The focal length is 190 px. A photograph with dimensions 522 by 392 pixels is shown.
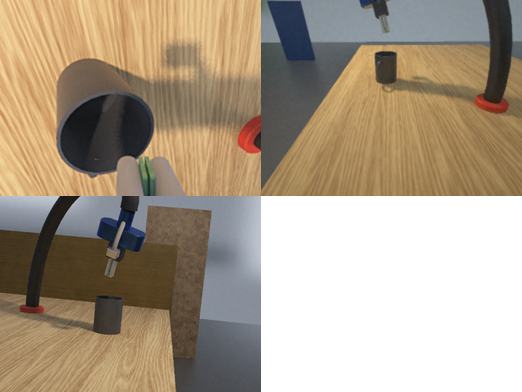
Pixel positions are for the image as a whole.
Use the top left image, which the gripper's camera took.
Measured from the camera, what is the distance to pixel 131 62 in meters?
0.262

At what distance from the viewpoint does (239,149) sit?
45.0 centimetres

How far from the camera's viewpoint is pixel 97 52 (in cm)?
23.9

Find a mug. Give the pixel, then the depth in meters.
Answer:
[99, 118], 0.265 meters

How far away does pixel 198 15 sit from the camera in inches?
10.58

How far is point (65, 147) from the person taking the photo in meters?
0.171

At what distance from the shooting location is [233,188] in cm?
51.6

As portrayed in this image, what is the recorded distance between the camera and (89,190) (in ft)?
1.116
